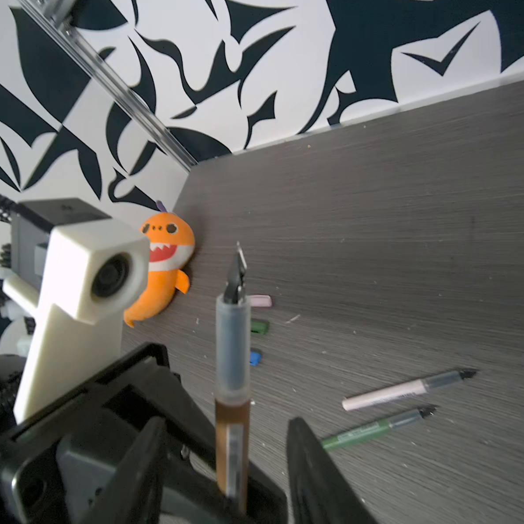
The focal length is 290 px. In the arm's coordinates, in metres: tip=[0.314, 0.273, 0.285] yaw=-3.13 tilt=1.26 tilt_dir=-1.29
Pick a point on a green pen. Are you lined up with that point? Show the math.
Green pen: at (365, 433)
Going straight down, the gripper lands at: (231, 433)
Gap right in the image ≈ -0.029 m (measured parallel to the ground, though from here the point appears right of the landing spot)
Gap up in the image ≈ 0.043 m
Image right, in the arm's axes = (cos(yaw), sin(yaw)) = (cos(-3.13), sin(-3.13)) = (-1.000, -0.012)
Image up, in the arm's axes = (-sin(yaw), cos(yaw)) = (0.012, -1.000)
Move = gap right × image right + gap up × image up = -0.029 × (-1.000, -0.012) + 0.043 × (0.012, -1.000) = (0.030, -0.043) m
Target = tip + move = (0.314, 0.273) + (0.030, -0.043) = (0.344, 0.230) m
Length of the move = √(0.030² + (-0.043)²) = 0.052 m
Lined up (within 0.02 m)? 0.052 ≥ 0.02, so no
